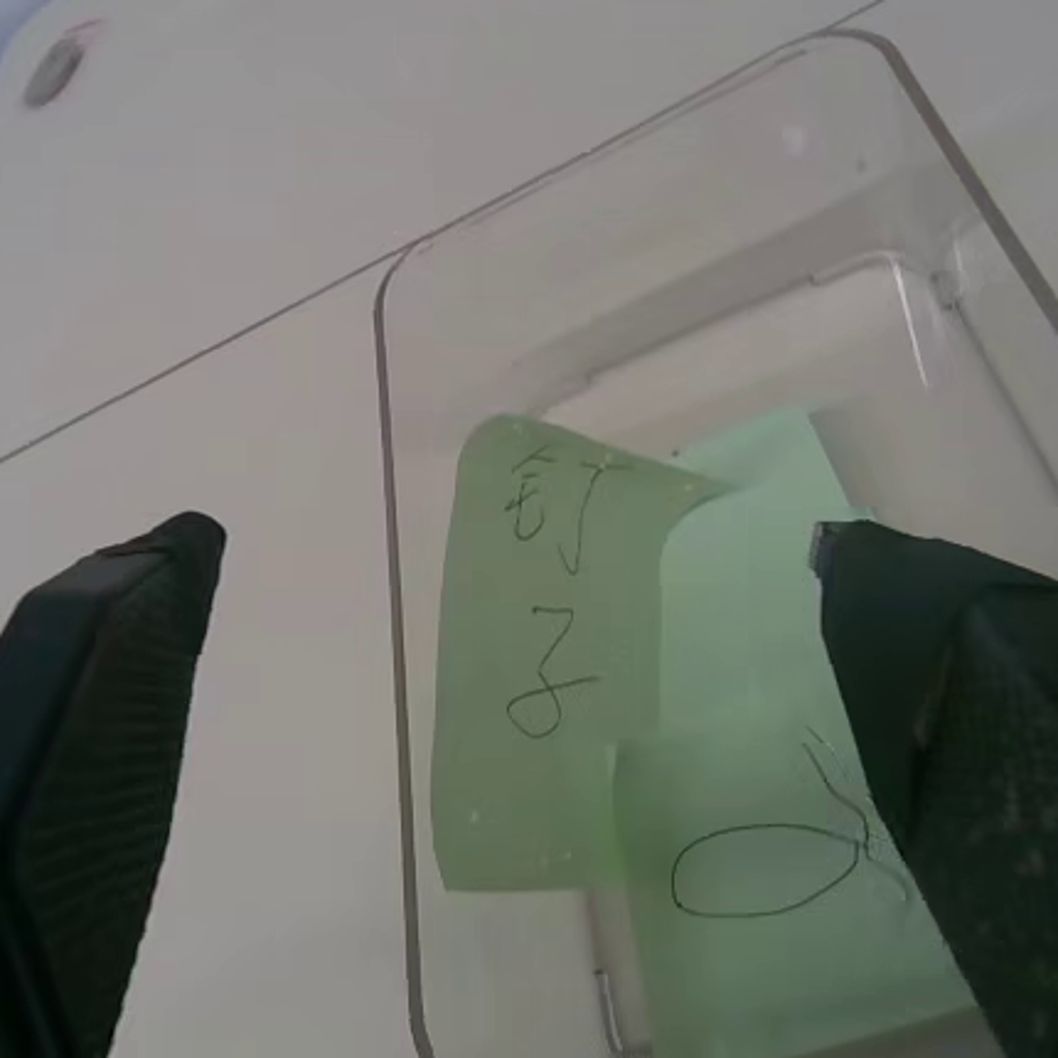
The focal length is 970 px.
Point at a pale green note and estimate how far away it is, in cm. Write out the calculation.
Location: (554, 658)
Edge pixels: (465, 891), (602, 446)
Size in pixels = √((602 - 465)² + (891 - 446)²) = 466 px
Real size ≈ 8.8 cm
Distance from the camera = focal length × real size / size in pixels = 970 × 8.8 / 466 = 18.3 cm
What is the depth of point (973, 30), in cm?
22.3
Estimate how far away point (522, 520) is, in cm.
18.1
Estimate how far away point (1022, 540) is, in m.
0.169
